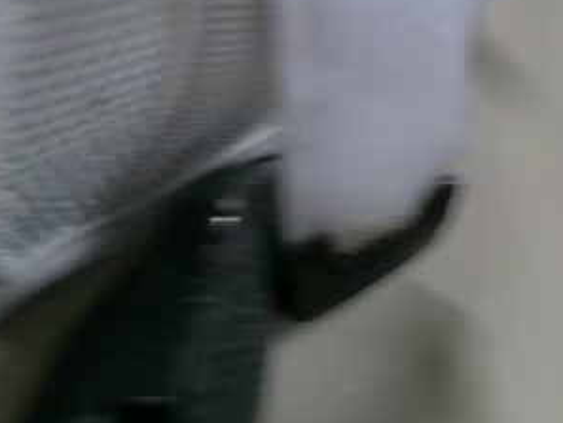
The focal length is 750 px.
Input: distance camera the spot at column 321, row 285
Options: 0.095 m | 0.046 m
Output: 0.095 m
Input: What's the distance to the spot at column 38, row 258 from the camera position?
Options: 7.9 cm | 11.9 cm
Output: 7.9 cm
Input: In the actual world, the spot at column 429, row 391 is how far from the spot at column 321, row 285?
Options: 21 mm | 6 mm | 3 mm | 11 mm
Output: 21 mm
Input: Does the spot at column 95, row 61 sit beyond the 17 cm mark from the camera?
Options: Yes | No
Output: No
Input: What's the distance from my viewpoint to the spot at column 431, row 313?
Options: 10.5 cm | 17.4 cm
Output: 10.5 cm
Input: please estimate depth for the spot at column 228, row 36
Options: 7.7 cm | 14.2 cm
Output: 7.7 cm
